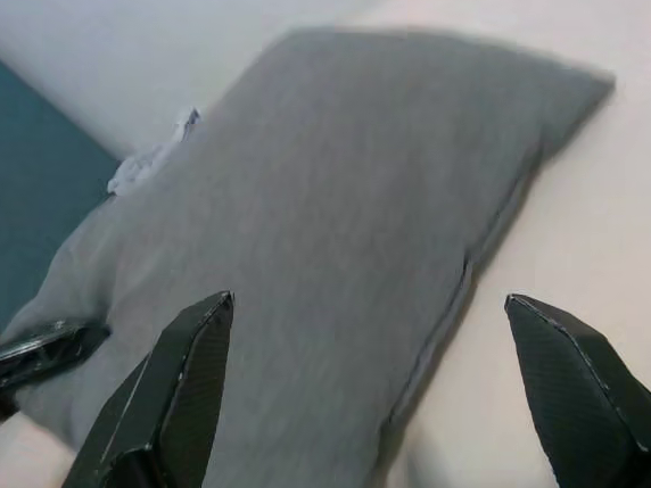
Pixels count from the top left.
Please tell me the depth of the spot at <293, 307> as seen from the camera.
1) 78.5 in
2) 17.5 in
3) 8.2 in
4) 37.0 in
3
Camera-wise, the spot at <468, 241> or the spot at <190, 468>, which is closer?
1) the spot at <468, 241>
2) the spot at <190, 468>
2
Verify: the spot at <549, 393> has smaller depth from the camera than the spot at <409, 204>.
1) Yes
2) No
1
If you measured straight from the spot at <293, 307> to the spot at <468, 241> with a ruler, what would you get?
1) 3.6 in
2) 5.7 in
1
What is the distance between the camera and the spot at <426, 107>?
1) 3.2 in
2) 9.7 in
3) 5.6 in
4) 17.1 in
2
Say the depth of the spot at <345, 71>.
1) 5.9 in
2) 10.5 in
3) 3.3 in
2
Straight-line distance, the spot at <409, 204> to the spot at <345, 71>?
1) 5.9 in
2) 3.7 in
2
